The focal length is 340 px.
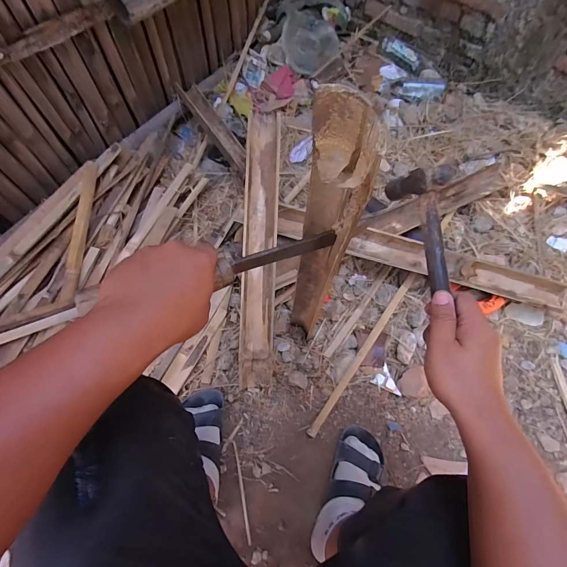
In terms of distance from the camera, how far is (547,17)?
0.989 m

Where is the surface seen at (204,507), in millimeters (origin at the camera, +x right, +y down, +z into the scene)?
(-93, 265, 394)

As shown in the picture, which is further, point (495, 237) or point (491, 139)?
point (491, 139)

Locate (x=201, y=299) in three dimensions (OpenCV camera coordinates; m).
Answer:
(-0.074, 0.016, 0.313)

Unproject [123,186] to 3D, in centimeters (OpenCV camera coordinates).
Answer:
(-39.8, -23.8, 88.0)

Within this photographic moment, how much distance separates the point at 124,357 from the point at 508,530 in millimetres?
325

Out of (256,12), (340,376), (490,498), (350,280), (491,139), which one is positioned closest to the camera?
(490,498)

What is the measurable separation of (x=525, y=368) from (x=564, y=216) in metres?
0.472

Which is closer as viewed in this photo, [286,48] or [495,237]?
[495,237]

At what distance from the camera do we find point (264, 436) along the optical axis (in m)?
0.740

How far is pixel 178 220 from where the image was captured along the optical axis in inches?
35.03

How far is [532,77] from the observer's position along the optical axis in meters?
1.090

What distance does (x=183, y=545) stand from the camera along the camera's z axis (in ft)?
1.181

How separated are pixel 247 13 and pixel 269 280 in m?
0.951

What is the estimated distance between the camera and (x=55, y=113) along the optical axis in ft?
2.715

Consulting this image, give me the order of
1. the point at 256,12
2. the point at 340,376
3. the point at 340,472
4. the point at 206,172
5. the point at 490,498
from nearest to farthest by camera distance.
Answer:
1. the point at 490,498
2. the point at 340,472
3. the point at 340,376
4. the point at 206,172
5. the point at 256,12

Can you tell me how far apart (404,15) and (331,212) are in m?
1.163

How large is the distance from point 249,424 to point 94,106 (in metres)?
0.857

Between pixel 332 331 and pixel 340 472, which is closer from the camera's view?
pixel 340 472

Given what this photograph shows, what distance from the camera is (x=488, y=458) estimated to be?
280 millimetres

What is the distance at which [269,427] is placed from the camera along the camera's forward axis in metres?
0.747

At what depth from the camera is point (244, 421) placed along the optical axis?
2.457 feet

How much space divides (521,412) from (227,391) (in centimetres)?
67.5
